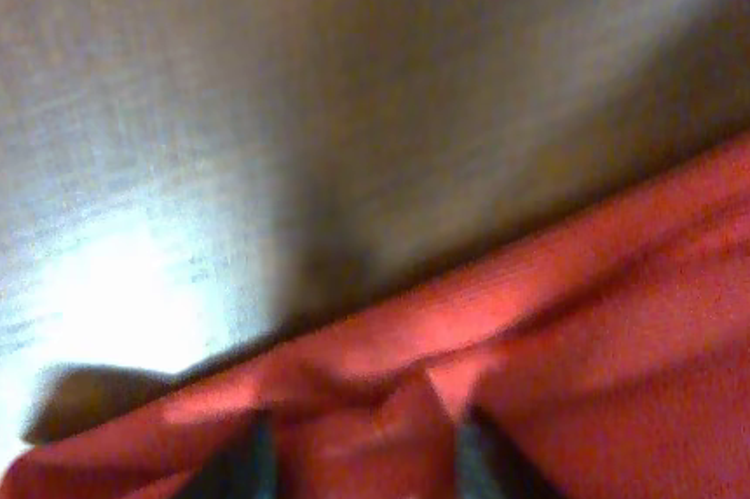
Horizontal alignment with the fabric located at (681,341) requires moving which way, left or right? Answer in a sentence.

With respect to the fingers, the fabric located at (681,341) is located on the right.

